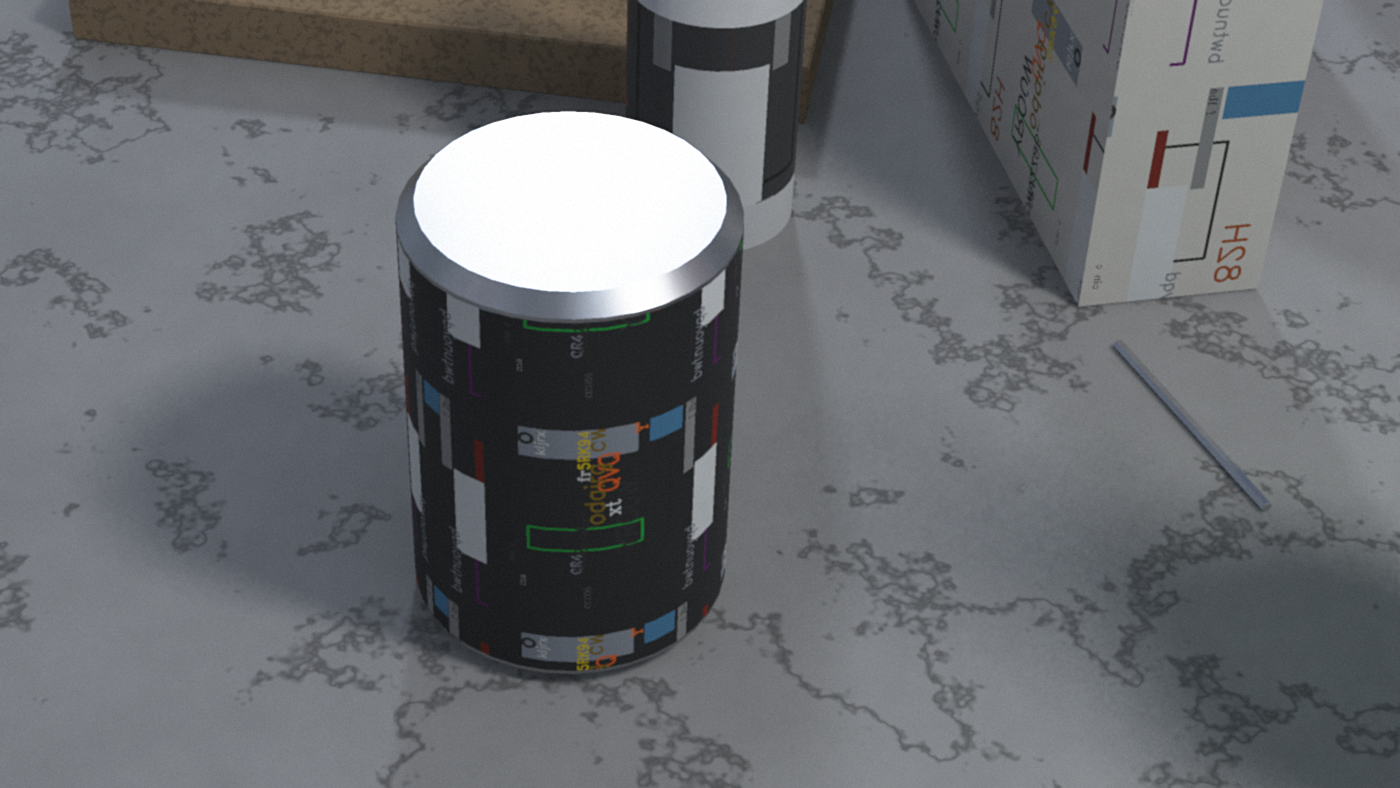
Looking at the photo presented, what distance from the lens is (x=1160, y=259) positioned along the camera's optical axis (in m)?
0.66

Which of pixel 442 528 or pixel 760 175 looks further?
pixel 760 175

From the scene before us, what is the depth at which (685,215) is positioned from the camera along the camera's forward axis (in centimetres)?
50.4

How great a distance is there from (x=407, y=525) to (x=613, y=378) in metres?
0.12

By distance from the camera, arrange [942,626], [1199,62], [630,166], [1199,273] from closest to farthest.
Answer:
[630,166] → [942,626] → [1199,62] → [1199,273]

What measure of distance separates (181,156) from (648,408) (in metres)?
0.26

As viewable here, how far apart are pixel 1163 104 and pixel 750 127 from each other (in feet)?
0.36

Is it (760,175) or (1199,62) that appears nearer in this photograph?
(1199,62)

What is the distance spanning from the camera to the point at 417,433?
52.8 centimetres

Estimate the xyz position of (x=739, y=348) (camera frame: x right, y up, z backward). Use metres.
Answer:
(0.011, 0.012, -0.648)

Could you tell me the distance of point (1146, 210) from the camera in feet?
2.13

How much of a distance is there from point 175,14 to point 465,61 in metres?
0.09

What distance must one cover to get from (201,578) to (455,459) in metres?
0.09

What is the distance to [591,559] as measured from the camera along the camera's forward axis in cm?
52.5

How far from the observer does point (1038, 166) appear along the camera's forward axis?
0.69 m

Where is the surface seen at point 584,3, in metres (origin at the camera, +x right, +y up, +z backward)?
(-0.036, 0.121, -0.746)

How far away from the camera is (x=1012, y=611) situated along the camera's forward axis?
573 millimetres

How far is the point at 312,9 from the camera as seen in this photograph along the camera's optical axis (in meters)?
0.74

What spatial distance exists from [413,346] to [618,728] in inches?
3.92

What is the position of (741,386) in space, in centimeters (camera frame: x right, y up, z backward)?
(1.1, 0.2, -63.5)

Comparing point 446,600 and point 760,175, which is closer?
point 446,600

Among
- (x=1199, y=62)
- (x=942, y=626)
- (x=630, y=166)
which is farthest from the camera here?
(x=1199, y=62)

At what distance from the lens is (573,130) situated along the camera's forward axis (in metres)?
0.53
